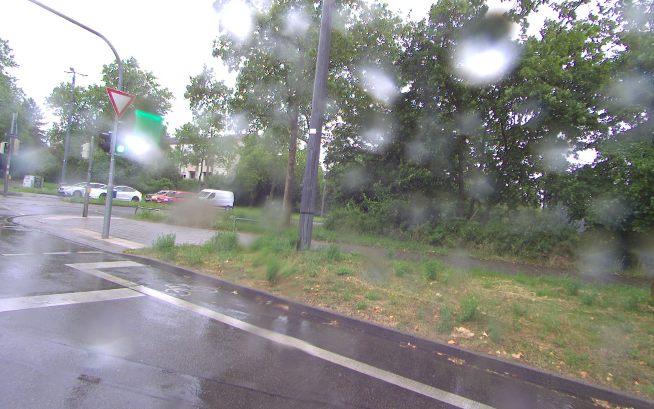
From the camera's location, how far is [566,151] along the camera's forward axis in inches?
647

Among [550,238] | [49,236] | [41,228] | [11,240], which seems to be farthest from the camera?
[550,238]

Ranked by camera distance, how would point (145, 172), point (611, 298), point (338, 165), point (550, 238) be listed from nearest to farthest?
1. point (611, 298)
2. point (550, 238)
3. point (338, 165)
4. point (145, 172)

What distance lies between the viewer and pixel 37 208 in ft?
57.4

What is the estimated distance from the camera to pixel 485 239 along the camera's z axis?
14.7 m

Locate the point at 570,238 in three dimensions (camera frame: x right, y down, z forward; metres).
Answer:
(8.17, 1.12, 13.34)

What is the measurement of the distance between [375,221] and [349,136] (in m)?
16.8

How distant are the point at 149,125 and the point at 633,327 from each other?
154 feet

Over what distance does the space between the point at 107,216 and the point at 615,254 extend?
2066cm

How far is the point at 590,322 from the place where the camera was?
19.4ft

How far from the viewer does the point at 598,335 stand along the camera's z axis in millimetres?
5408

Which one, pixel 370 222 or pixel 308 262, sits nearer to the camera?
pixel 308 262

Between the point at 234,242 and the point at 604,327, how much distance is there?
7.32m

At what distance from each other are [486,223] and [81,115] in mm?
42105

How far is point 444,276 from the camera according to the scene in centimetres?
817

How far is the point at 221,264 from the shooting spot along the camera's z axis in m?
8.07

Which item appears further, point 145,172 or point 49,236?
point 145,172

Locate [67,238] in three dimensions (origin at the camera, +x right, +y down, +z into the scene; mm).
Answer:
(-7015, 873, 10571)

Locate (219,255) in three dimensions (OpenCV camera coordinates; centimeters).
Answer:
(-240, 109, 871)

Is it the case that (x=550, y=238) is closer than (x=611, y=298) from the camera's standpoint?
No

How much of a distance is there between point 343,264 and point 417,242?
26.4 ft

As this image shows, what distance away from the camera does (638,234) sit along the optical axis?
1288 centimetres

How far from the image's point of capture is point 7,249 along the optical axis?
780 centimetres
